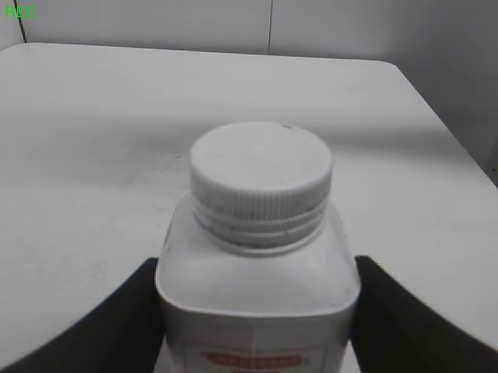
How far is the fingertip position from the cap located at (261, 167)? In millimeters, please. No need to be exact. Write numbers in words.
Forty-six millimetres.
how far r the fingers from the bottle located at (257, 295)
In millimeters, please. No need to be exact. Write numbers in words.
Twenty-seven millimetres.
